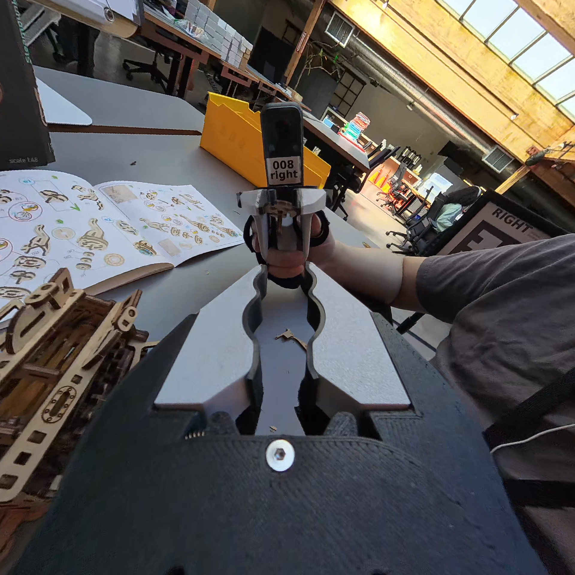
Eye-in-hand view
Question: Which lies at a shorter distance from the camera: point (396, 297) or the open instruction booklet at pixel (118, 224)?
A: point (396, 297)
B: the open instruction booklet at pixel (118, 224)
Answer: B

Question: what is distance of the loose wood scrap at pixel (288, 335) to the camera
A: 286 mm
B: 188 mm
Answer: A

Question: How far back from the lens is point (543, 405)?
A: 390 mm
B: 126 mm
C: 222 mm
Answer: C

